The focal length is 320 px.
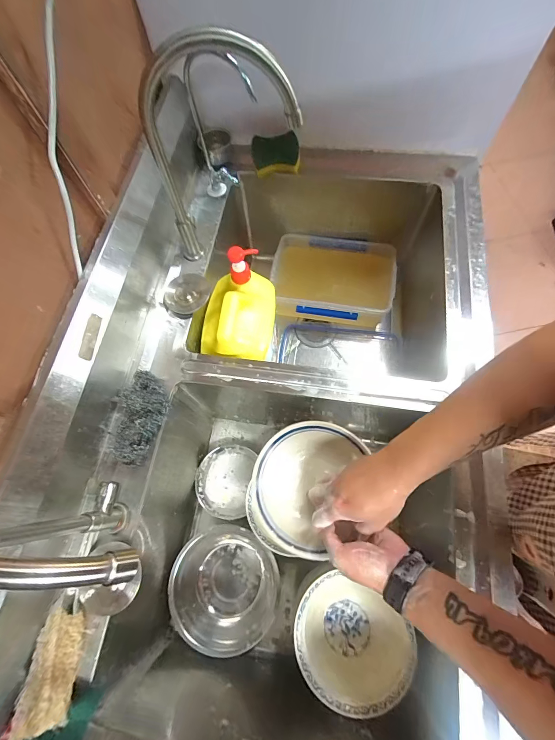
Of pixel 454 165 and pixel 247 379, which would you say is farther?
pixel 454 165

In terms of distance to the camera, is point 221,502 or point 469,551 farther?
point 221,502

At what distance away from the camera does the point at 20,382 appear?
409mm

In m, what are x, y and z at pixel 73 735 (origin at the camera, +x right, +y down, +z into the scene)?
(-0.241, 0.432, 0.381)

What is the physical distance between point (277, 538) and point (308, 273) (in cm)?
65.4

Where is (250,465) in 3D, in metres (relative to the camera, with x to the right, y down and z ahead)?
(-0.061, 0.218, 0.735)

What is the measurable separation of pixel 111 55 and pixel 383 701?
1.09 metres

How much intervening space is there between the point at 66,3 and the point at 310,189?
19.15 inches

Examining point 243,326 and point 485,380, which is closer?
point 485,380

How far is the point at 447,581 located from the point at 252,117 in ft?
3.15

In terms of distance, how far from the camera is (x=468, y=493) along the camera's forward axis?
0.46 meters

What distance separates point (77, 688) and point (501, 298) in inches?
70.25

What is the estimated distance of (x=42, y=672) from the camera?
0.36m

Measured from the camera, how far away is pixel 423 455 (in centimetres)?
35.7

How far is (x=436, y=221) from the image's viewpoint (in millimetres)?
738

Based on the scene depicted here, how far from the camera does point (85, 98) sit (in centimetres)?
47.1

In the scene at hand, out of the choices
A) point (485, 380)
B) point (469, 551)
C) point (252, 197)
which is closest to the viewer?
point (485, 380)

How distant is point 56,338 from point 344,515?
0.43 meters

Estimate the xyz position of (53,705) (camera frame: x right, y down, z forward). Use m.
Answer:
(-0.242, 0.362, 0.347)

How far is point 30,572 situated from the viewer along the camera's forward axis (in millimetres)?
201

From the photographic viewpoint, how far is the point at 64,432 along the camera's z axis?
1.372 ft

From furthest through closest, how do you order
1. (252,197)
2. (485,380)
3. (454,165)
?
(252,197) → (454,165) → (485,380)

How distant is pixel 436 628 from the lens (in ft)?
1.04
